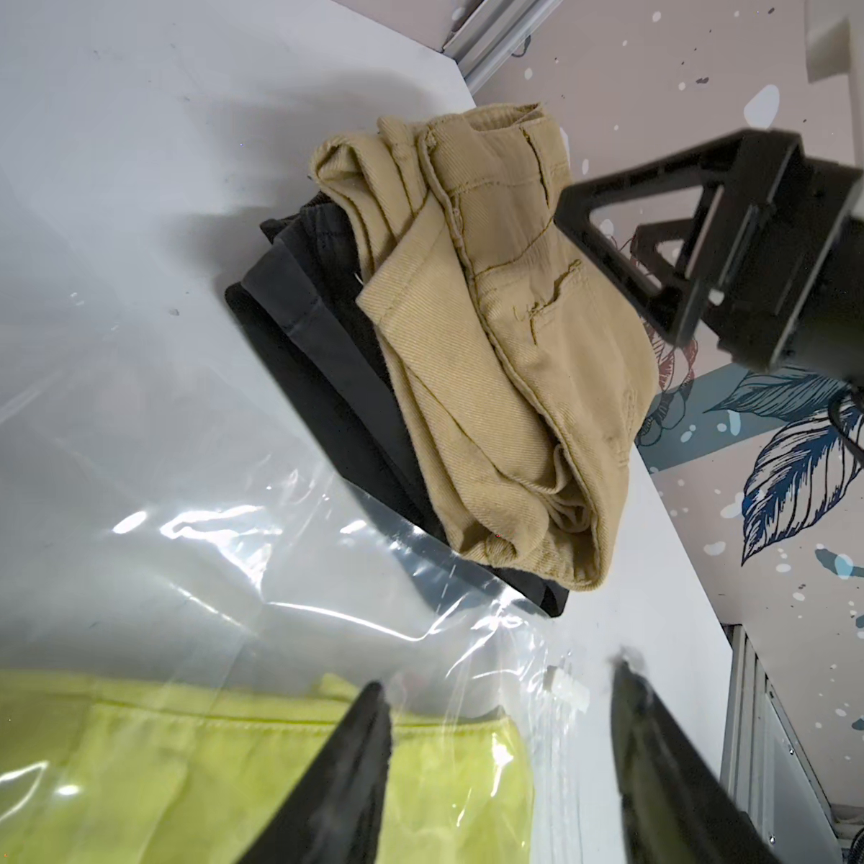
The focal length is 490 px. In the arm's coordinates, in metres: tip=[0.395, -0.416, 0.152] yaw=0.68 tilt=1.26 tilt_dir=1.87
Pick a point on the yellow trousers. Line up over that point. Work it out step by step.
Yellow trousers: at (114, 765)
Going straight down, the gripper lands at: (266, 730)
Error right in the image ≈ -0.036 m
Error up in the image ≈ -0.009 m
Image right, in the arm's axes = (cos(yaw), sin(yaw)) = (cos(0.68), sin(0.68)) = (0.778, 0.629)
Image up, in the arm's axes = (-sin(yaw), cos(yaw)) = (-0.629, 0.778)
Move = error right · image right + error up · image up = -0.036 · (0.778, 0.629) + (-0.009) · (-0.629, 0.778) = (-0.022, -0.030) m
Target = tip + move = (0.395, -0.416) + (-0.022, -0.030) = (0.373, -0.446) m
Length of the move = √((-0.022)² + (-0.030)²) = 0.037 m
Lined up before the move (within 0.02 m)? 0.037 ≥ 0.02, so no
